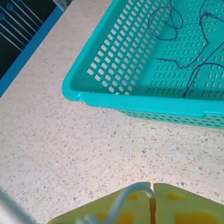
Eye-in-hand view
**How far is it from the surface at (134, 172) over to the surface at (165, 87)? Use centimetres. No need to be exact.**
About 13 cm, straight-line.

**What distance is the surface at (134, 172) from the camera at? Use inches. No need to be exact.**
Estimated at 14 in.

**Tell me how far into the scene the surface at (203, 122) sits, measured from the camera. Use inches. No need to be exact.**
The surface at (203, 122) sits about 11 in away.

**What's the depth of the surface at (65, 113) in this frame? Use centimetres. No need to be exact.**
About 49 cm from the camera.

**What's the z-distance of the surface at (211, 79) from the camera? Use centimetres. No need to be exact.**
The camera is 34 cm from the surface at (211, 79).

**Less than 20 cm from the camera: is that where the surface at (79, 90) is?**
No.

